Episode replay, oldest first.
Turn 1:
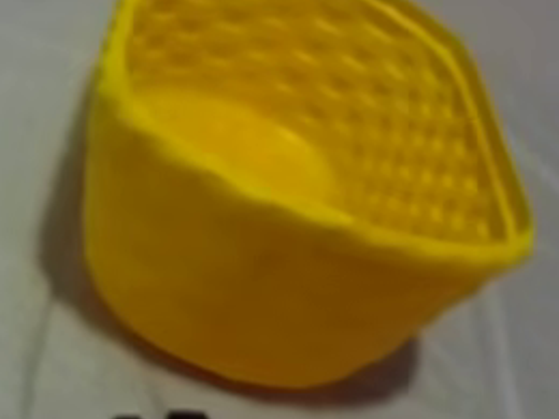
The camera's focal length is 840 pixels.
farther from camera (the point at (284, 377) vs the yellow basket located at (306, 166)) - the yellow basket located at (306, 166)
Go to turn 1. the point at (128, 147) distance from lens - 11 in
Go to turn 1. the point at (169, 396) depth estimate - 13 in
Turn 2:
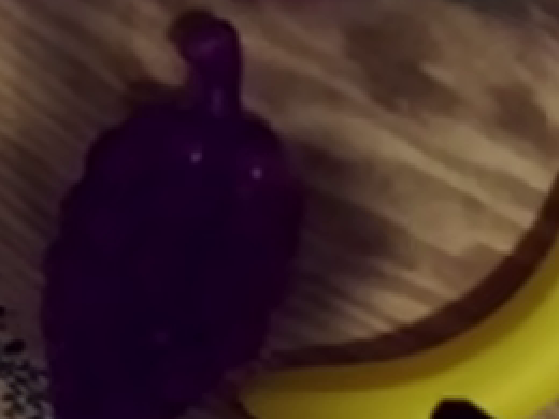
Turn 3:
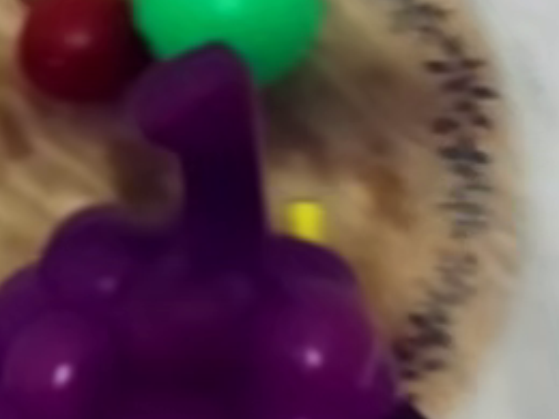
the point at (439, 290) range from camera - 12 in
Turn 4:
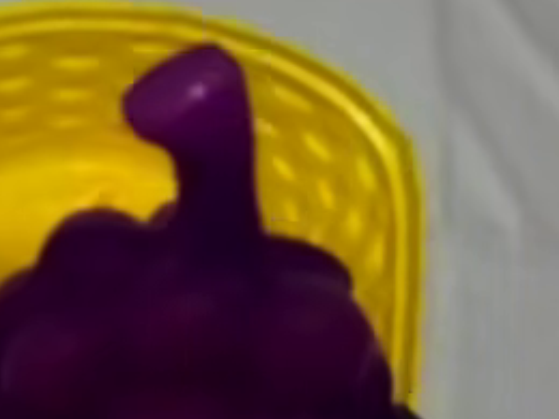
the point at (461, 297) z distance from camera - 15 in
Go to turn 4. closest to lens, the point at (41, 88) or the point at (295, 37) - the point at (41, 88)
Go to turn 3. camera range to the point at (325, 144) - 12 in
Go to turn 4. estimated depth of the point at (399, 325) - 10 in
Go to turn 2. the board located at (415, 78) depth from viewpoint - 10 in
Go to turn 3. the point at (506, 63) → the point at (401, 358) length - 5 in
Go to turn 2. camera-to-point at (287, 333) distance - 10 in
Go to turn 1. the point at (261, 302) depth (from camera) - 12 in
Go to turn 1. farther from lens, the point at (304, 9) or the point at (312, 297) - the point at (304, 9)
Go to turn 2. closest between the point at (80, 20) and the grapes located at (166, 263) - the grapes located at (166, 263)
